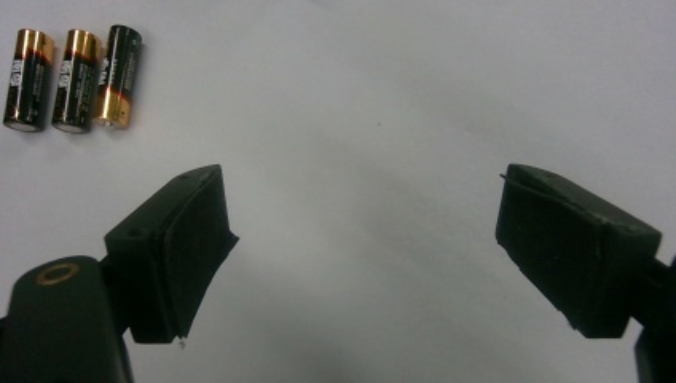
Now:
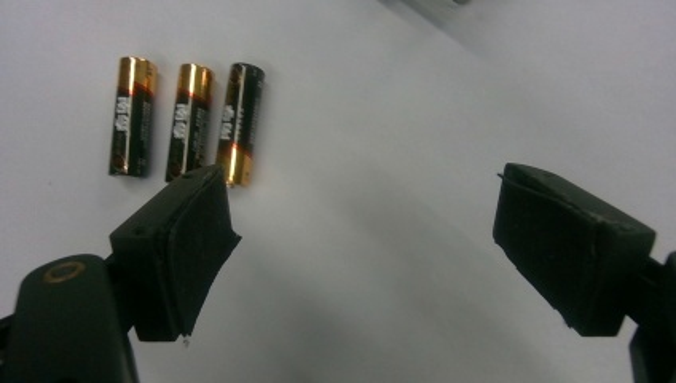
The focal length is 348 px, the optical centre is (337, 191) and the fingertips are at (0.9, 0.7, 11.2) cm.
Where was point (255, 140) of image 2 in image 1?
[131, 86]
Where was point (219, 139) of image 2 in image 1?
[98, 86]
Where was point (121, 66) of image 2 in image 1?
[19, 36]
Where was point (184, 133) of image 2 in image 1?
[67, 82]
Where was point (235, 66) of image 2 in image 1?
[112, 28]
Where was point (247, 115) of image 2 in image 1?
[121, 64]
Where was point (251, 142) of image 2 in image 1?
[126, 87]
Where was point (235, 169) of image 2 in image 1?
[109, 108]
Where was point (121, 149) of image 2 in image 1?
[13, 100]
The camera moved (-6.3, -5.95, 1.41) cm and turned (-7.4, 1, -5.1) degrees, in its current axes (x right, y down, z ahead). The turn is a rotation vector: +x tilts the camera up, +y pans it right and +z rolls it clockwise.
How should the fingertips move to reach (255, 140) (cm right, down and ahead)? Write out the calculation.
Match in image 1: (131, 86)
Lens distortion: small
Without the rotation = (131, 86) rotated by (7.4, -1, 5.1) degrees = (124, 13)
Disparity in x = 124 - 255 = -131 px
Pixels from centre = 124 - 337 = -213 px
Depth = (focal length · move right - pixels from centre · move ahead) / disparity = (348 · (-6.3) - (-213) · 1.41) / (-131) = (-2192.4 - (-300.33)) / (-131) = -1892.07 / (-131) = 14.4 cm
Right of the camera = (x - centre x) · depth / focal length = (255 - 337) · 14.4 / 348 = -3.4 cm
Down from the camera = (y - centre y) · depth / focal length = (140 - 191) · 14.4 / 348 = -2.1 cm
From the fingertips = (right, down, depth) - fingertips = (-3.4, -2.1, 14.4) - (0.9, 0.7, 11.2) = (-4.3, -2.8, 3.2) cm
Between the fingers? no
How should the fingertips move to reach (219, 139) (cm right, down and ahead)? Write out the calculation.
Match in image 1: (98, 86)
Lens distortion: small
Without the rotation = (98, 86) rotated by (7.4, -1, 5.1) degrees = (89, 10)
Disparity in x = 89 - 219 = -130 px
Pixels from centre = 89 - 337 = -248 px
Depth = (focal length · move right - pixels from centre · move ahead) / disparity = (348 · (-6.3) - (-248) · 1.41) / (-130) = (-2192.4 - (-349.68)) / (-130) = -1842.72 / (-130) = 14.2 cm
Right of the camera = (x - centre x) · depth / focal length = (219 - 337) · 14.2 / 348 = -4.8 cm
Down from the camera = (y - centre y) · depth / focal length = (139 - 191) · 14.2 / 348 = -2.1 cm
From the fingertips = (right, down, depth) - fingertips = (-4.8, -2.1, 14.2) - (0.9, 0.7, 11.2) = (-5.7, -2.8, 3.0) cm
Between the fingers? no
